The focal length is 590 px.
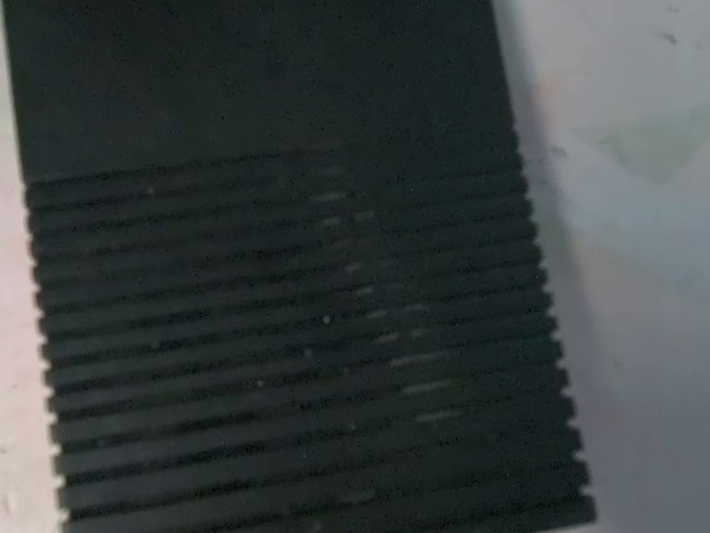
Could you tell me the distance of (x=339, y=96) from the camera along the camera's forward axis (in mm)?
102

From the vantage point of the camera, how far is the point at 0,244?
3.75 inches

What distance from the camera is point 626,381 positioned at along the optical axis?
12.0 centimetres

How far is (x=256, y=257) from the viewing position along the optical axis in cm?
8.8

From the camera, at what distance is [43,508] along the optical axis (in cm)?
8.6

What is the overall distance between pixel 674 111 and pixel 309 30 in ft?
0.259

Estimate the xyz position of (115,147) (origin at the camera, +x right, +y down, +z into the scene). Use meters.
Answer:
(-0.035, -0.016, 0.087)

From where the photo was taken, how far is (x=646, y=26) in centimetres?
14.0

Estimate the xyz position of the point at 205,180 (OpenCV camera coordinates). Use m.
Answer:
(-0.023, -0.011, 0.090)

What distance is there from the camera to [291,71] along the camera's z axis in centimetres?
10.1

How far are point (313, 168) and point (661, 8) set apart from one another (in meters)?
0.089

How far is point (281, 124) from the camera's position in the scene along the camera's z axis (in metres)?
0.097

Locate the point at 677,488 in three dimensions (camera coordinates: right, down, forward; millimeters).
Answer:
(61, 40, 118)

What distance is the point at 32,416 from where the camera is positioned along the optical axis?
0.294 feet
